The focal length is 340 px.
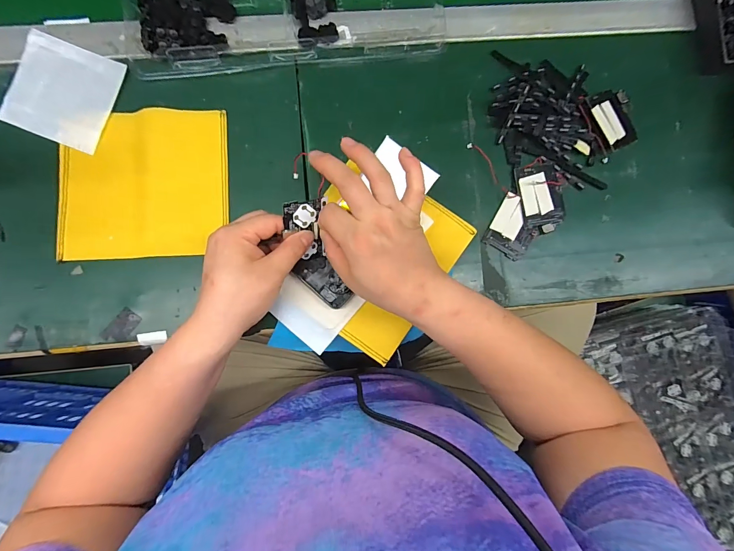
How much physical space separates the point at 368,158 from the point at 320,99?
139 millimetres

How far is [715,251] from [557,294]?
0.638 feet

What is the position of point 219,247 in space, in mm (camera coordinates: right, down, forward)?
(-118, -22, 273)

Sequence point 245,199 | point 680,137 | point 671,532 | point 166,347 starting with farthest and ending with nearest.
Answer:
1. point 680,137
2. point 245,199
3. point 166,347
4. point 671,532

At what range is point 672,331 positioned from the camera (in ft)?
2.01

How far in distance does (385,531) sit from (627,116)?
1.533 feet

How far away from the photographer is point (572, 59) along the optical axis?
15.37 inches

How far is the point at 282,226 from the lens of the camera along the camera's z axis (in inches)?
11.86

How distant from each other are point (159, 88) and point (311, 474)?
0.40 m

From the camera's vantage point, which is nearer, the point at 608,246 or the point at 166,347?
the point at 166,347

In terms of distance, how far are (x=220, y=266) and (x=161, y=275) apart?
12.3 cm

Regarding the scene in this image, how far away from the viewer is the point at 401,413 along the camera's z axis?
0.29 metres

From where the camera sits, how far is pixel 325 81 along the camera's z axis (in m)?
0.37

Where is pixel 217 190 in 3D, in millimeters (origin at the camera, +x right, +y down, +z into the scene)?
(-155, -88, 354)

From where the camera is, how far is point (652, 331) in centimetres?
61.2

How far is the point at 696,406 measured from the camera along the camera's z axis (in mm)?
588

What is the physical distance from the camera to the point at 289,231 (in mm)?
308

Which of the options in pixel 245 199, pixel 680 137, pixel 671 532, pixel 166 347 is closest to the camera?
pixel 671 532

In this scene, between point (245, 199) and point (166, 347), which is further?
point (245, 199)

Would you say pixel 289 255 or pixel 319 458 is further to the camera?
pixel 289 255

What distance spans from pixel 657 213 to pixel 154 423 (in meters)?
0.54

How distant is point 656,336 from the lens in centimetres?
61.2

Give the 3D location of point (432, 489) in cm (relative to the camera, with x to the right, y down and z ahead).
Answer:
(4.3, 14.0, 22.3)
